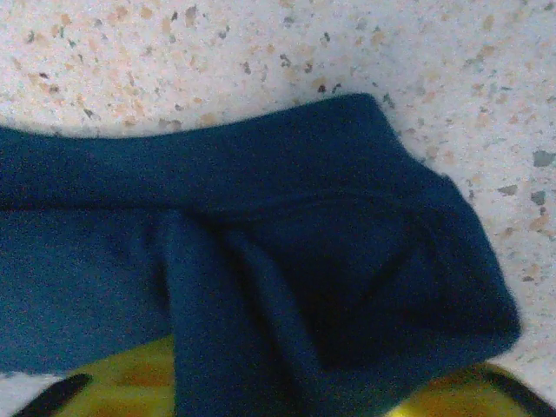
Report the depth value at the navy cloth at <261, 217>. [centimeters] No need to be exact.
approximately 8 centimeters
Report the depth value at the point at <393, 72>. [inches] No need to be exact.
approximately 3 inches
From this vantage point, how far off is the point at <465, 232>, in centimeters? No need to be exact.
approximately 7 centimeters
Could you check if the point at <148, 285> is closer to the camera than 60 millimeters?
no
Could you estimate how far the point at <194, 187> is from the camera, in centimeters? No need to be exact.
approximately 8 centimeters
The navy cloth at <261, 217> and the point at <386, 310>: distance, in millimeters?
approximately 36 millimeters
